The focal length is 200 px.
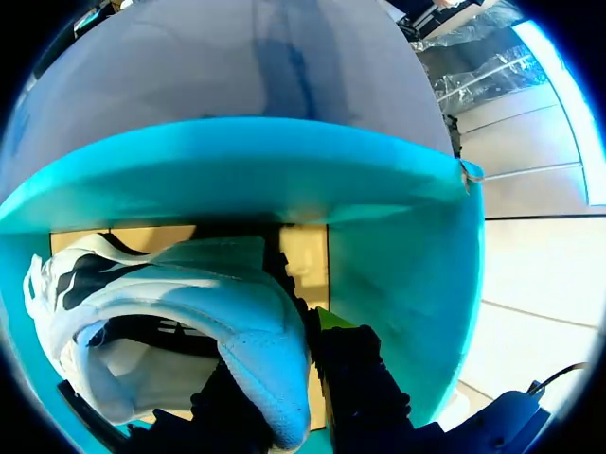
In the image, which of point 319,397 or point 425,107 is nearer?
point 319,397

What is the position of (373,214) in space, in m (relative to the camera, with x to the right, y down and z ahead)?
(0.037, -0.009, 0.098)

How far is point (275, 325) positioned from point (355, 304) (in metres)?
0.079

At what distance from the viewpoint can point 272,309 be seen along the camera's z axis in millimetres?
76

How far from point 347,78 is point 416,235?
22.5 centimetres

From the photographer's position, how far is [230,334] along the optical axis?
0.062 meters

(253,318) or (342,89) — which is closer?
(253,318)

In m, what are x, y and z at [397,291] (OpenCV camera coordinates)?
(0.047, 0.030, 0.087)

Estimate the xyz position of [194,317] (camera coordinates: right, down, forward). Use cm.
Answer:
(-4.2, 3.4, 6.6)

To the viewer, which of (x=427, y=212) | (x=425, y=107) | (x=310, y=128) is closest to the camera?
(x=310, y=128)

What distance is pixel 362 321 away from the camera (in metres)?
0.121

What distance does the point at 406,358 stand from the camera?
75mm

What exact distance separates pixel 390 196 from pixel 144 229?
18.5cm

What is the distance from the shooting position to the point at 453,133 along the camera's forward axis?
1.292 m

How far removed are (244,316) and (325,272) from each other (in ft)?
0.383

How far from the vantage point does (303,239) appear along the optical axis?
17.2 cm

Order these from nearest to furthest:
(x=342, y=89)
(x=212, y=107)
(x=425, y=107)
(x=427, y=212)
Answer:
(x=427, y=212)
(x=212, y=107)
(x=342, y=89)
(x=425, y=107)

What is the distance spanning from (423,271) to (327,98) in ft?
0.656

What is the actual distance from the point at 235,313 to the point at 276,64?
0.247 metres

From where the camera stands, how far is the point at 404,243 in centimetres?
8.2

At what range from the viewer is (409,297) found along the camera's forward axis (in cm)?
7.8

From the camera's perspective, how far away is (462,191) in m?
0.048
